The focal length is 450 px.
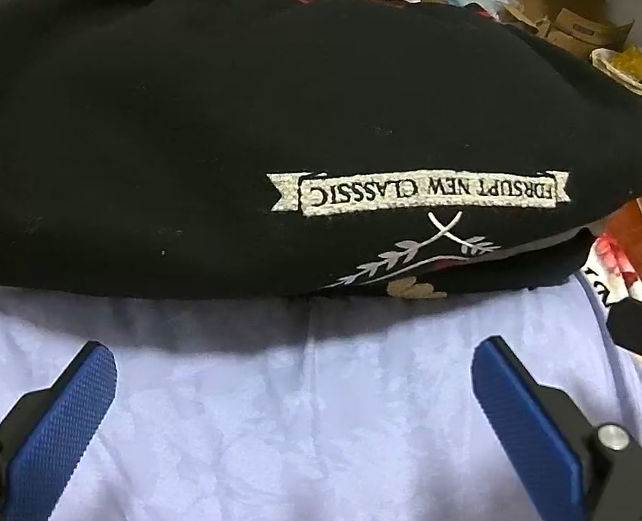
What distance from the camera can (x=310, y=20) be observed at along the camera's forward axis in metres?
0.252

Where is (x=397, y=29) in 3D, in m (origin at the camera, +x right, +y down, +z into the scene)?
(0.054, -0.154, 0.270)

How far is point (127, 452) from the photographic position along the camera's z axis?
0.759ft

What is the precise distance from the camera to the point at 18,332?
24.5cm

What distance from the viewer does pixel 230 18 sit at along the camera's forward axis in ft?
0.828

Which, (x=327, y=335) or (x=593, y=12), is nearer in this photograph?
(x=327, y=335)

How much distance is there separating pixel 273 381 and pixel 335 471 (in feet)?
0.229

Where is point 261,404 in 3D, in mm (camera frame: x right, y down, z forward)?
(-36, 90, 268)

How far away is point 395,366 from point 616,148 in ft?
0.751

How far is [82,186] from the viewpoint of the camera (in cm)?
20.1

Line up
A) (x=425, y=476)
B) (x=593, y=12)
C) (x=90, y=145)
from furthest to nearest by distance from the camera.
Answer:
(x=593, y=12)
(x=425, y=476)
(x=90, y=145)

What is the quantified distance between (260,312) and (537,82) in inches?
10.36

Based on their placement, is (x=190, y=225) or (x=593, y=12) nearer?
(x=190, y=225)

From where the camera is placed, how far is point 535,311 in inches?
12.47

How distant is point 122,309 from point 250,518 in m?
0.159

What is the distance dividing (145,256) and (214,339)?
96mm

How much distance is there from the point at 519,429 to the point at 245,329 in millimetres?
226

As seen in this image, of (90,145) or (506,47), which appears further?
(506,47)

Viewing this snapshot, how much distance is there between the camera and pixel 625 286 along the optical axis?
0.431 meters

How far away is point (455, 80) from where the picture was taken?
0.262 meters

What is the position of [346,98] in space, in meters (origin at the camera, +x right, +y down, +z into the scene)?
(0.015, -0.090, 0.237)

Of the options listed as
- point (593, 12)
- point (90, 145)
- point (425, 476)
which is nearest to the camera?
point (90, 145)

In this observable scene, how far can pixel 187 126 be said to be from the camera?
216mm
